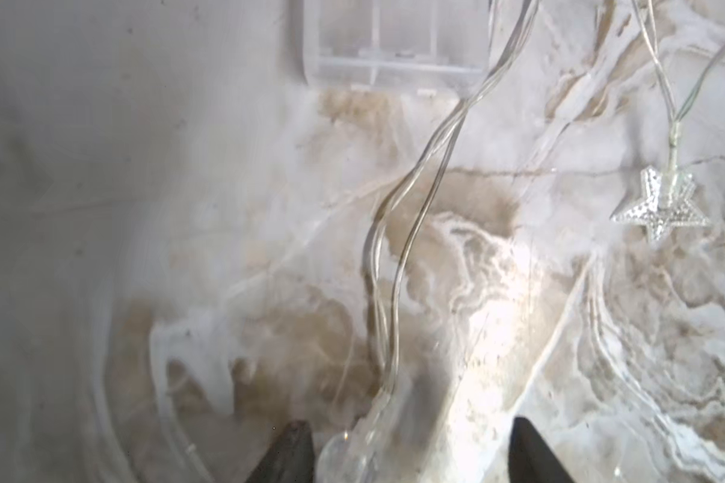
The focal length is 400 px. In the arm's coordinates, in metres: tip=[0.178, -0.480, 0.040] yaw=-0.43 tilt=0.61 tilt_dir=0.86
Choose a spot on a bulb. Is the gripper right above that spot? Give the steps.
Bulb: at (342, 460)
Going straight down, the gripper lands at: (398, 404)
Error right in the picture ≈ -0.016 m
Error up in the picture ≈ -0.013 m
Picture right, in the arm's axes = (cos(yaw), sin(yaw)) = (cos(-0.43), sin(-0.43)) = (0.909, -0.417)
Picture up, in the arm's axes = (-sin(yaw), cos(yaw)) = (0.417, 0.909)
Move = error right * picture right + error up * picture up = -0.016 * (0.909, -0.417) + (-0.013) * (0.417, 0.909) = (-0.020, -0.005) m
Target = tip + move = (0.178, -0.480) + (-0.020, -0.005) = (0.158, -0.485) m
Length of the move = sqrt((-0.020)^2 + (-0.005)^2) = 0.021 m
Lined up (within 0.02 m)? 0.021 >= 0.02, so no
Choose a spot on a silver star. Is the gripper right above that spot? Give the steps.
Silver star: at (661, 204)
Going straight down, the gripper lands at: (398, 404)
Error right in the picture ≈ 0.091 m
Error up in the picture ≈ 0.057 m
Picture right, in the arm's axes = (cos(yaw), sin(yaw)) = (cos(-0.43), sin(-0.43)) = (0.909, -0.417)
Picture up, in the arm's axes = (-sin(yaw), cos(yaw)) = (0.417, 0.909)
Move = error right * picture right + error up * picture up = 0.091 * (0.909, -0.417) + 0.057 * (0.417, 0.909) = (0.106, 0.014) m
Target = tip + move = (0.178, -0.480) + (0.106, 0.014) = (0.284, -0.466) m
Length of the move = sqrt(0.106^2 + 0.014^2) = 0.107 m
Lined up (within 0.02 m)? 0.107 >= 0.02, so no
